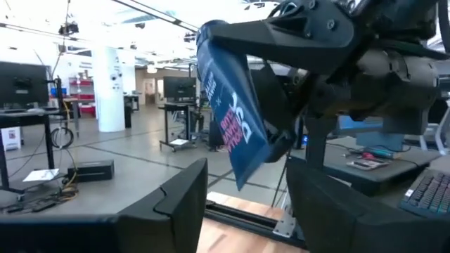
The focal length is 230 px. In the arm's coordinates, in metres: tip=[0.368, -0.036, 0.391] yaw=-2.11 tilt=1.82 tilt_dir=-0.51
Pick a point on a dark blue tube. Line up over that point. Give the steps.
Dark blue tube: at (223, 72)
Spot straight below the gripper: (247, 168)
Offset right in the picture: about -0.016 m
Offset up in the picture: about 0.021 m
Picture right, in the arm's axes = (cos(yaw), sin(yaw)) = (cos(-2.11), sin(-2.11)) = (-0.513, -0.858)
Picture up, in the arm's axes = (-sin(yaw), cos(yaw)) = (0.858, -0.513)
Move = offset right * picture right + offset up * picture up = -0.016 * (-0.513, -0.858) + 0.021 * (0.858, -0.513) = (0.026, 0.003) m
Goal = tip + move = (0.368, -0.036) + (0.026, 0.003) = (0.394, -0.033) m
Length of the move = sqrt(0.026^2 + 0.003^2) = 0.026 m
Already lined up (within 0.02 m)? 0.026 >= 0.02, so no
